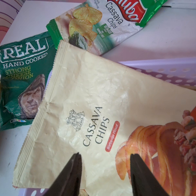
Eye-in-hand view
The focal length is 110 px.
**For the fingers to point straight at the cream-orange Cassava Chips bag near [100, 105], how much horizontal and vertical travel is needed?**
1.3 cm to the left, 0.7 cm up.

**Along the approach vector, what's the offset from the TCP to the cream-orange Cassava Chips bag near [100, 105]?**
About 7.7 cm.

